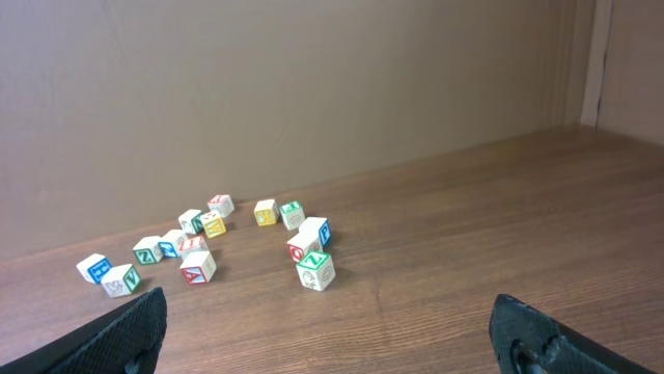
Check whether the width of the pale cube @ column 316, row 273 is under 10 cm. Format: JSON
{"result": true}
